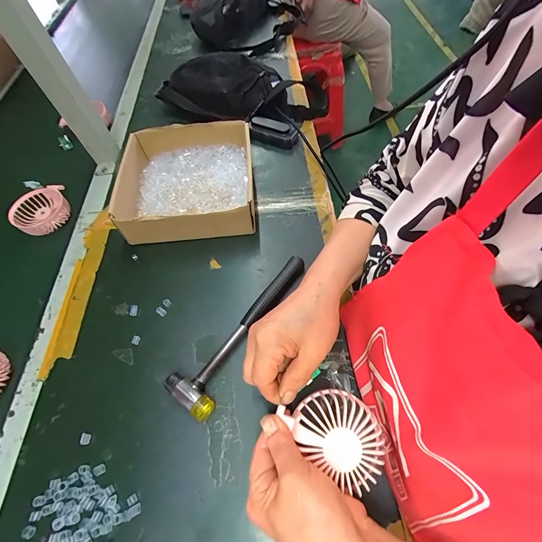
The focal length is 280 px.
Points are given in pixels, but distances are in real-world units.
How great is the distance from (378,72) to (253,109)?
3.884ft

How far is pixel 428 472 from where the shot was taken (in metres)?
0.209

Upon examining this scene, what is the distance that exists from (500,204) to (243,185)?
36.7 centimetres

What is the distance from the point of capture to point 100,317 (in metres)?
0.391

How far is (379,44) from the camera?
1290 millimetres

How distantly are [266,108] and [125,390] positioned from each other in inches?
21.43

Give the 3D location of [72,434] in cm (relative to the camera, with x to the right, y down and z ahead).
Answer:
(-22.1, 18.2, 31.6)

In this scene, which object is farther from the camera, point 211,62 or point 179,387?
point 211,62

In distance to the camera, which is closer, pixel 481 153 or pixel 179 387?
pixel 481 153

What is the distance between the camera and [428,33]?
197.7cm

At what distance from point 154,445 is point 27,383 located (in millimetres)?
186

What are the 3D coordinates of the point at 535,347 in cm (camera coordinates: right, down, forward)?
(13.1, 3.8, 14.0)

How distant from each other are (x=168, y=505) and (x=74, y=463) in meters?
0.112

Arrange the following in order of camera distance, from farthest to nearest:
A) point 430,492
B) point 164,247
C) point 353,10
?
point 353,10 → point 164,247 → point 430,492

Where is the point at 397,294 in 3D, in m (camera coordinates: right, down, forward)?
(0.113, 0.021, 0.255)

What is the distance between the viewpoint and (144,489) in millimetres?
292

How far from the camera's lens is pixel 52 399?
33.5 cm

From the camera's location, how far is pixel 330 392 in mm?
287

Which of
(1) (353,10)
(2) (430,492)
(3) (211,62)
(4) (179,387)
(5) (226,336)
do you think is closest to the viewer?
(2) (430,492)

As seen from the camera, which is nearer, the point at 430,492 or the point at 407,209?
the point at 430,492

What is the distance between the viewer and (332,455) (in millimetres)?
249

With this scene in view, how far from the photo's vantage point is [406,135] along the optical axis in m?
0.310

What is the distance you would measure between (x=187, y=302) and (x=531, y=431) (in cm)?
35.8
